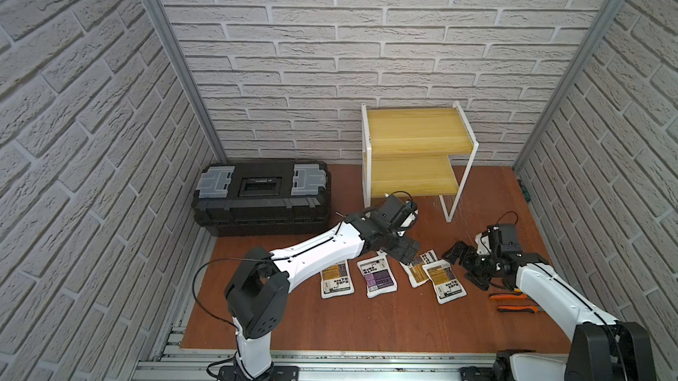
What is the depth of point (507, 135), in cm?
115.1
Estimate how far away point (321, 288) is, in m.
0.91
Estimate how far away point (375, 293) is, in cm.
90.0
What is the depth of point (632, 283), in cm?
74.5
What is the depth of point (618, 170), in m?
0.78
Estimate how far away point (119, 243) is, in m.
0.71
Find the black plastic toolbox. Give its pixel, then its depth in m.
(230, 198), 0.904 m
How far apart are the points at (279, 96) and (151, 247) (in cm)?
59.8
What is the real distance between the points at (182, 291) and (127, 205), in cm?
36.2
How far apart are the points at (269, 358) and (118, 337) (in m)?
0.39
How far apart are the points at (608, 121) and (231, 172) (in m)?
1.09
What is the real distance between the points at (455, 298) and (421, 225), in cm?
27.0
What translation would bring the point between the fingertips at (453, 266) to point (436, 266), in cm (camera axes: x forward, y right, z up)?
4.8, -3.8, -1.1
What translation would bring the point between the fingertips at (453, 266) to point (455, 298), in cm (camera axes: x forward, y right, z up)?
0.5, 0.5, -9.4
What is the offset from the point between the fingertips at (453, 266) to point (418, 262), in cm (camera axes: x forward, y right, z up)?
6.6, -9.0, -0.3
